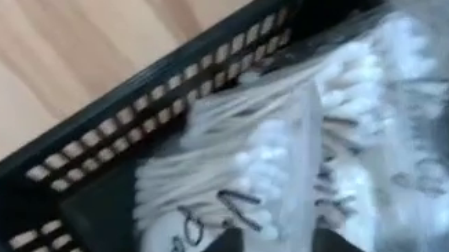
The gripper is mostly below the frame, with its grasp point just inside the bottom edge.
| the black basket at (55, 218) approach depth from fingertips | 6.3 centimetres |
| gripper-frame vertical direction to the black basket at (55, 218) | down |
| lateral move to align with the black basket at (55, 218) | 8.2 centimetres to the left |
